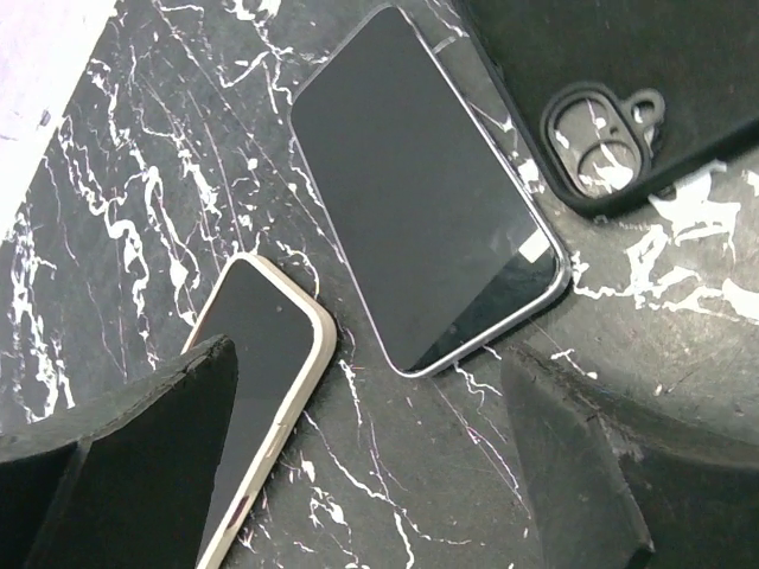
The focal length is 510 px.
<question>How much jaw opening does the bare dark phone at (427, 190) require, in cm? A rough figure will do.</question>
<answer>7</answer>
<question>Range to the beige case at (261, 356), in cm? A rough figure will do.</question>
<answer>22</answer>
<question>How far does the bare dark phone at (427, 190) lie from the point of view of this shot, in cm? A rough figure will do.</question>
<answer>19</answer>
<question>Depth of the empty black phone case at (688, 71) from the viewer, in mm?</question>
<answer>143</answer>
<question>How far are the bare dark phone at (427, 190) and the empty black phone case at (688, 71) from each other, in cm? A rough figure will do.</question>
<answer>9</answer>
